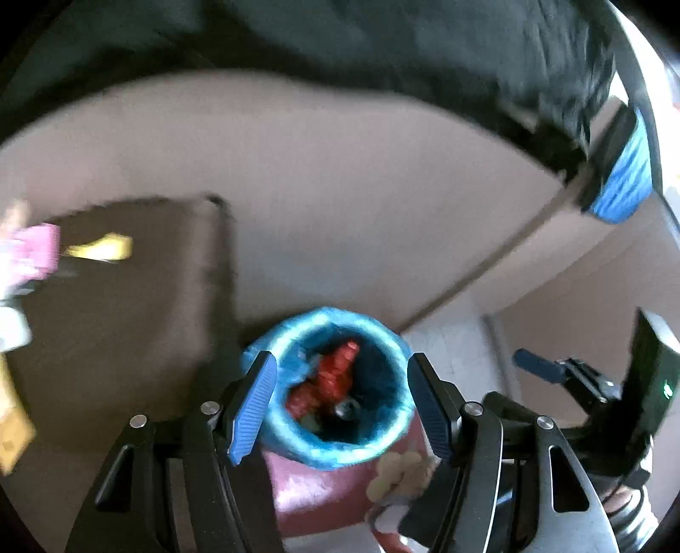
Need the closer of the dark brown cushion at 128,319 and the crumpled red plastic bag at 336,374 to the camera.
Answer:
The dark brown cushion sits closer.
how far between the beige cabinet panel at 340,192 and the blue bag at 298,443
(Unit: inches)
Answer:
approx 12.1 in
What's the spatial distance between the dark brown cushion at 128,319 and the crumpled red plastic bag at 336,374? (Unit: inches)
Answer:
~14.0 in
